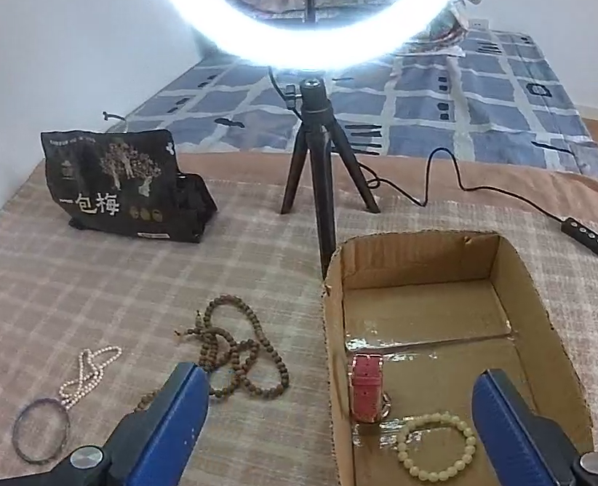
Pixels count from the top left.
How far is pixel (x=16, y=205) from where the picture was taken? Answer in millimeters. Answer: 667
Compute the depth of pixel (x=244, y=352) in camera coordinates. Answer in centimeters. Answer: 40.6
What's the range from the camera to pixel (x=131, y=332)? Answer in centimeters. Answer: 43.6
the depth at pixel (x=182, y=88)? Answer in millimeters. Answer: 1076
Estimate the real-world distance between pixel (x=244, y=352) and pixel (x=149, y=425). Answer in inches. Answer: 12.8
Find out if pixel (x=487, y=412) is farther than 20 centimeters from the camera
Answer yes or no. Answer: No.
